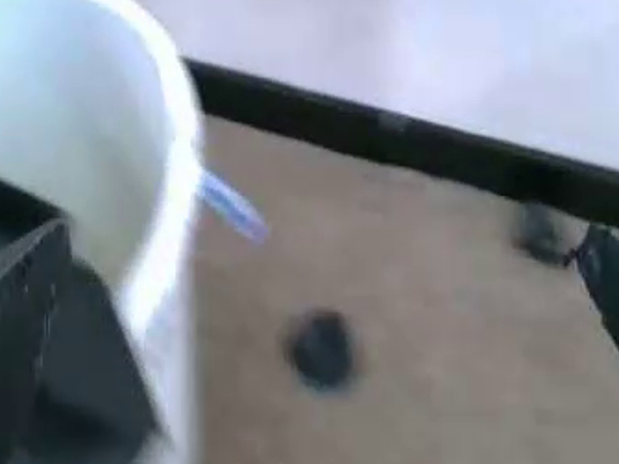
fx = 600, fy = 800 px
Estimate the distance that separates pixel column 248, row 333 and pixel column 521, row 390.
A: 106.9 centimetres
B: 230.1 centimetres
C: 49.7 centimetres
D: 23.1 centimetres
D

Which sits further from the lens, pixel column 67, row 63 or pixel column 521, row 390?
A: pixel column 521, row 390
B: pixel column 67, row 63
A

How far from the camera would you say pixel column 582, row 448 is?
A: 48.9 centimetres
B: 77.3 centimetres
A

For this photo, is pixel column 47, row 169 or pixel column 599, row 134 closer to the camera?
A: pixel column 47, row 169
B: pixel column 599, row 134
A

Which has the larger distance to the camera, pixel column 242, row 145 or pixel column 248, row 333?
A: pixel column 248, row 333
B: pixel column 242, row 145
B

